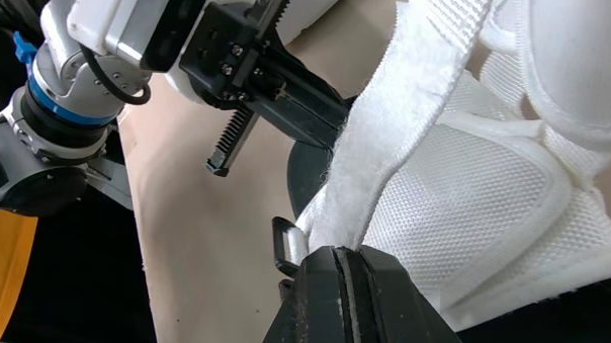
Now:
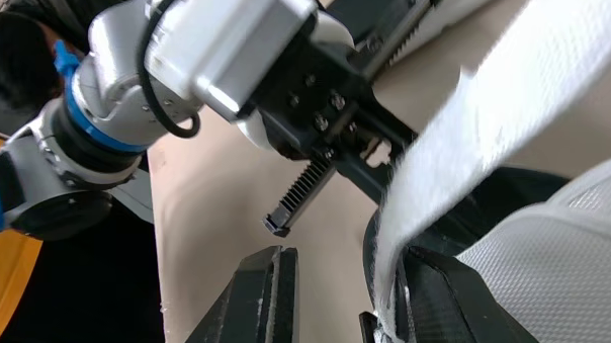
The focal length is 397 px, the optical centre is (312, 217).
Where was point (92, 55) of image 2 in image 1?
[46, 42]
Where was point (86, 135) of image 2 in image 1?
[52, 113]
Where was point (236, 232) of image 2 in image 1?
[200, 190]
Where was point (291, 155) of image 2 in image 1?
[218, 104]
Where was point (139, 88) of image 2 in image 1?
[86, 64]
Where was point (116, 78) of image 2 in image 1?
[67, 57]
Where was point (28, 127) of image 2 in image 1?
[2, 115]
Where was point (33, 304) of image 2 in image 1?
[35, 294]
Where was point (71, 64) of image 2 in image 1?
[29, 52]
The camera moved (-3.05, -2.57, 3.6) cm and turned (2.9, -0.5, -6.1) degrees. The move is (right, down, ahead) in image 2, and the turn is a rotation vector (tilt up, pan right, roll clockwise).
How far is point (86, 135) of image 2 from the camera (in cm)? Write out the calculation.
In image 1: (52, 113)
Lens distortion: small
With the camera's turn undone = (52, 113) rotated by (-2.9, 0.5, 6.1) degrees = (72, 108)
Shift in y = 108 - 135 = -27 px
Pixels from centre = 108 - 217 = -109 px
Depth = (focal length * move down - pixels from centre * move ahead) / shift = (397 * (-2.57) - (-109) * 3.6) / (-27) = (-1020.29 - (-392.4)) / (-27) = -627.89 / (-27) = 23.3 cm
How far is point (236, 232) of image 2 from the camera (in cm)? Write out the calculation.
In image 1: (200, 190)
Lens distortion: small
With the camera's turn undone = (200, 190) rotated by (-2.9, 0.5, 6.1) degrees = (206, 199)
Shift in y = 199 - 232 = -33 px
Pixels from centre = 199 - 217 = -18 px
Depth = (focal length * move down - pixels from centre * move ahead) / shift = (397 * (-2.57) - (-18) * 3.6) / (-33) = (-1020.29 - (-64.8)) / (-33) = -955.49 / (-33) = 29.0 cm
